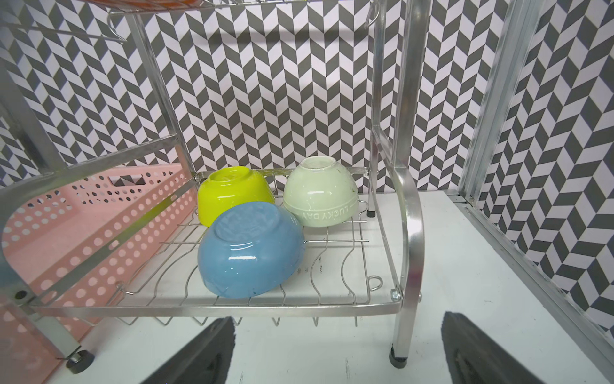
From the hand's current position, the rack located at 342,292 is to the right.
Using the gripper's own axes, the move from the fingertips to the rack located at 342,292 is 3.2 cm to the right, 12.3 cm down and 12.0 cm forward.
